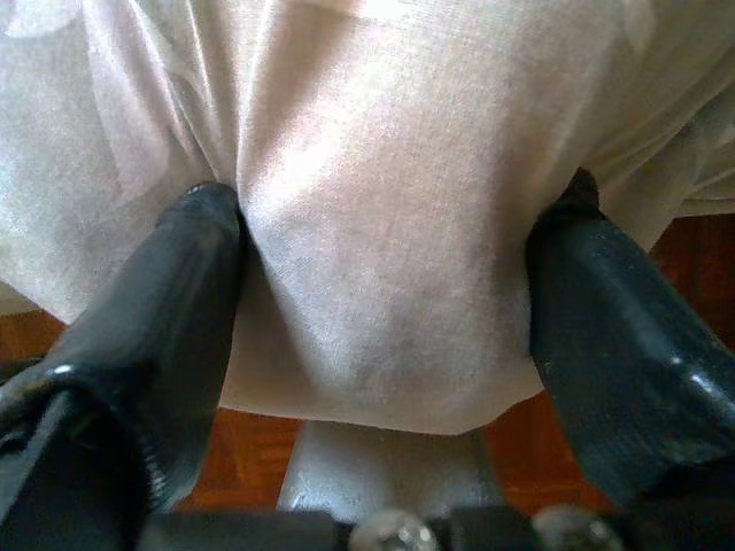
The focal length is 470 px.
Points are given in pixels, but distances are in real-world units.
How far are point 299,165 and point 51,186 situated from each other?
0.046 meters

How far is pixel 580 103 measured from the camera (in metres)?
0.063

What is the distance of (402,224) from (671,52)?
0.047 m

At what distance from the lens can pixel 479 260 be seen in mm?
72

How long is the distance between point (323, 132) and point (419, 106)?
1.5 centimetres

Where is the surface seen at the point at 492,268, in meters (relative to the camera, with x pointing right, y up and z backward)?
(0.019, 0.000, -0.073)

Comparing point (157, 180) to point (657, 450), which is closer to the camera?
point (657, 450)

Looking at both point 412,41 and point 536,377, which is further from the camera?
point 536,377

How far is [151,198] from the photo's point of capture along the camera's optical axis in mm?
85

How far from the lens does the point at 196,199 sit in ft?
0.249

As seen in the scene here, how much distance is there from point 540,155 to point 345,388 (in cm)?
5.2

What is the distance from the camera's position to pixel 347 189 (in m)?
0.069

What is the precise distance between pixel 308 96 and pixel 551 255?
4.3 centimetres

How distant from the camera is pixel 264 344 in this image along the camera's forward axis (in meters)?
0.088

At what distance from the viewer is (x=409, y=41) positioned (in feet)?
0.198

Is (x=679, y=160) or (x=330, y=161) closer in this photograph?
(x=330, y=161)

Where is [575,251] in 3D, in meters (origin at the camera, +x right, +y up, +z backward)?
(0.030, 0.003, -0.067)

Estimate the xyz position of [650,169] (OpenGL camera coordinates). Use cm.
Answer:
(6.1, 2.2, -9.9)

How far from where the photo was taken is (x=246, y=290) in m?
0.084

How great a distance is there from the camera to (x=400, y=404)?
86mm

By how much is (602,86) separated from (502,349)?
1.69 inches
